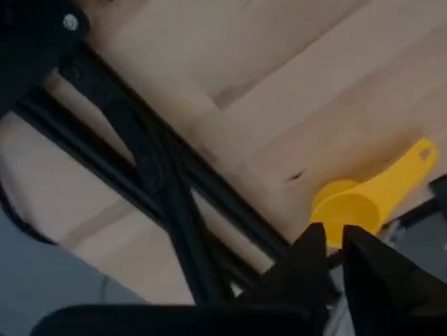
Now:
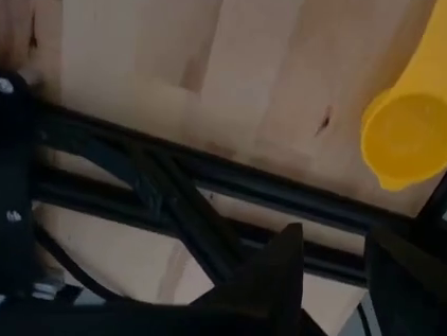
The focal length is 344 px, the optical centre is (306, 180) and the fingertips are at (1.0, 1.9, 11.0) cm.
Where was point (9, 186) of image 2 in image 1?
[1, 91]
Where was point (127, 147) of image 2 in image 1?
[144, 124]
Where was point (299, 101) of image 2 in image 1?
[287, 155]
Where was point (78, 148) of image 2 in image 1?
[101, 101]
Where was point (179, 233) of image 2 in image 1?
[164, 217]
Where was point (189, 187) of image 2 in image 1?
[185, 182]
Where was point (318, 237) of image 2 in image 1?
[240, 249]
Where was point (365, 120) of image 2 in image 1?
[325, 194]
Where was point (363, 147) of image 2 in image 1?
[316, 211]
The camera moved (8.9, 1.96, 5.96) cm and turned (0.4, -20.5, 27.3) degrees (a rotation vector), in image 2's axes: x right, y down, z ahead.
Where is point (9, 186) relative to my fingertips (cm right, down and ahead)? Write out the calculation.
In image 1: (1, 91)
Lens distortion: small
Without the rotation = (1, 91) rotated by (-0.4, 20.5, -27.3) degrees = (166, 205)
Parallax in x = 166 - 9 = 157 px
Pixels from centre = 166 - 306 = -140 px
Depth = (focal length × move right - pixels from centre × move ahead) / parallax = (344 × 8.9 - (-140) × 5.96) / 157 = (3061.6 - (-834.4)) / 157 = 3896 / 157 = 24.8 cm
Right of the camera ≈ -21.8 cm
Down from the camera ≈ 0.4 cm
Offset = (right, down, depth) - fingertips = (-21.8, 0.4, 24.8) - (1.0, 1.9, 11.0) = (-22.8, -1.5, 13.8) cm
Between the fingers? no
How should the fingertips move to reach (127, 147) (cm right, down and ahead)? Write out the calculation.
In image 1: (144, 124)
Lens distortion: small
Without the rotation = (144, 124) rotated by (-0.4, 20.5, -27.3) degrees = (268, 177)
Parallax in x = 268 - 127 = 141 px
Pixels from centre = 268 - 306 = -38 px
Depth = (focal length × move right - pixels from centre × move ahead) / parallax = (344 × 8.9 - (-38) × 5.96) / 141 = (3061.6 - (-226.48)) / 141 = 3288.08 / 141 = 23.3 cm
Right of the camera = (x - centre x) × depth / focal length = (127 - 306) × 23.3 / 344 = -12.1 cm
Down from the camera = (y - centre y) × depth / focal length = (147 - 180) × 23.3 / 344 = -2.2 cm
Offset = (right, down, depth) - fingertips = (-12.1, -2.2, 23.3) - (1.0, 1.9, 11.0) = (-13.1, -4.1, 12.3) cm
Between the fingers? no
